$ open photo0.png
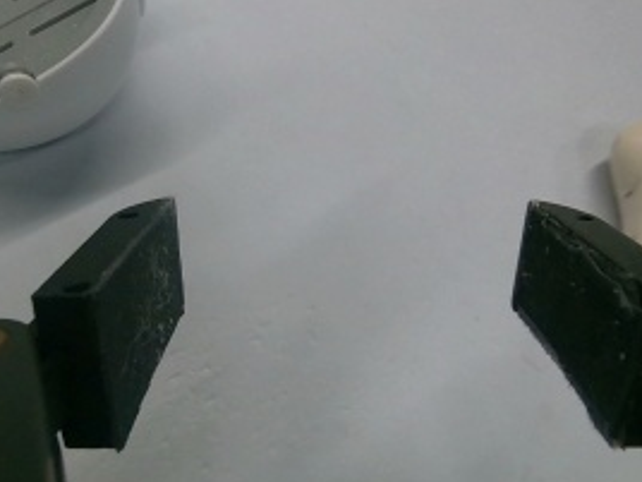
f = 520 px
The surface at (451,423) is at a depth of 6 inches.
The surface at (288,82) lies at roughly 8 inches from the camera.
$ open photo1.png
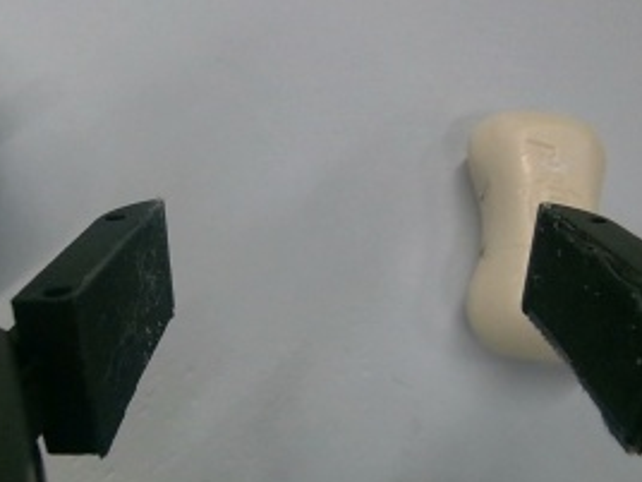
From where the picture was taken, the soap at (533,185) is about 7 inches away.
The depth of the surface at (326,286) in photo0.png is 7 inches.
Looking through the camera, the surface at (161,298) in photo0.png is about 4 inches away.
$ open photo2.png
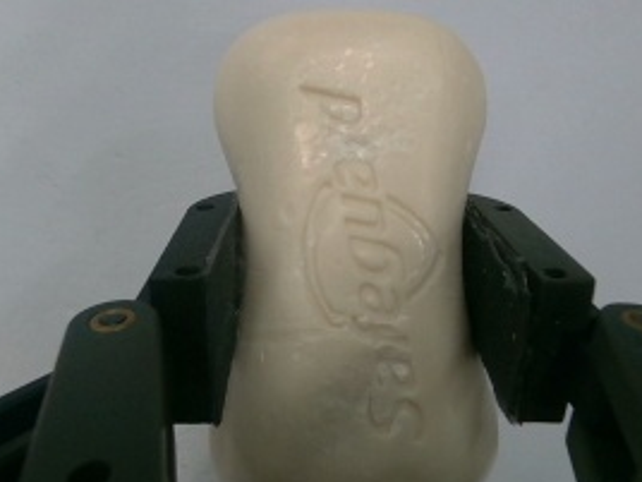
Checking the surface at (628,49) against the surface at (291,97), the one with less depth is the surface at (291,97).
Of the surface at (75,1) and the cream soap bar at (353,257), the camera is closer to the cream soap bar at (353,257).
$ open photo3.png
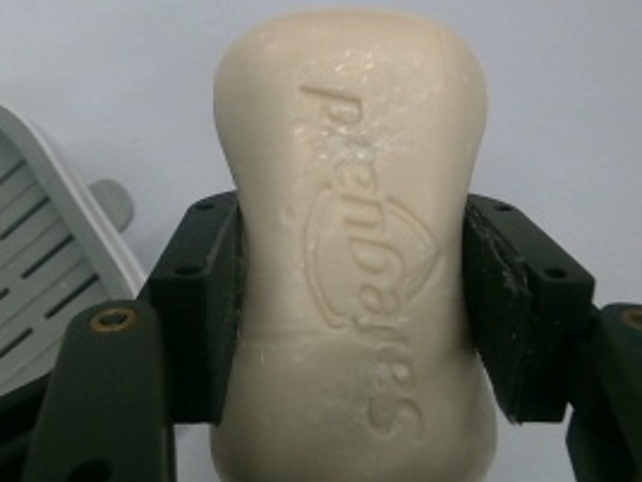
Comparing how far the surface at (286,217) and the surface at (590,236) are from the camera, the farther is the surface at (590,236).
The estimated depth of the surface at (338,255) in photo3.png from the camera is 3 inches.
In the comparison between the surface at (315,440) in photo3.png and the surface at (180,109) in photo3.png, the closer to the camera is the surface at (315,440) in photo3.png.
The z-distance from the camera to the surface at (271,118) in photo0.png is 8 inches.
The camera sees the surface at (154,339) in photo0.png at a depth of 4 inches.
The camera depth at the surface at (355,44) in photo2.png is 3 inches.
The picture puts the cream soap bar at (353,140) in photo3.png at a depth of 3 inches.
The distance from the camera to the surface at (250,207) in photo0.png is 7 inches.
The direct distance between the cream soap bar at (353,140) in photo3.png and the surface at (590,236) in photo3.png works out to 7 inches.
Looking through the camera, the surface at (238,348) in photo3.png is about 3 inches away.
